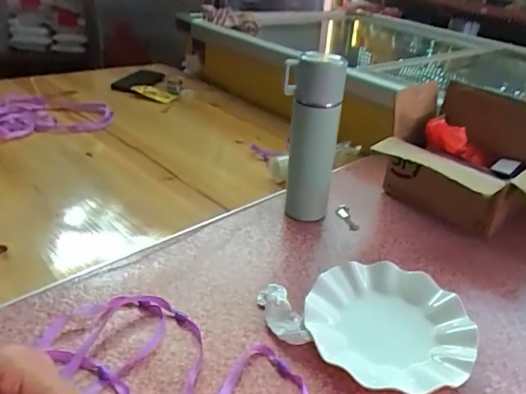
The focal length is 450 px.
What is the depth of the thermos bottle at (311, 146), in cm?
63.1
